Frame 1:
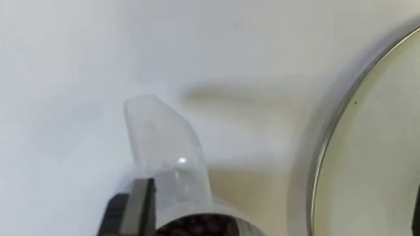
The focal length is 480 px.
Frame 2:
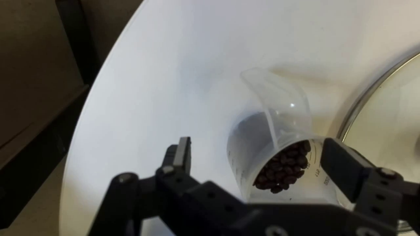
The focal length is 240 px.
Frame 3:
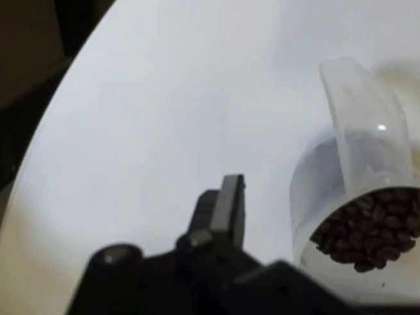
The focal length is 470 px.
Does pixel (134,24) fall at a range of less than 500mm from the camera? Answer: yep
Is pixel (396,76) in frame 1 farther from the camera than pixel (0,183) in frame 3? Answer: nope
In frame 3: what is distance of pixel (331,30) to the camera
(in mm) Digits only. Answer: 246
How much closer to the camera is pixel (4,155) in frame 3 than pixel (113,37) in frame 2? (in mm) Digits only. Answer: 401
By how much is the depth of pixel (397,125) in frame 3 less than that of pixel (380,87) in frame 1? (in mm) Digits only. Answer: 54
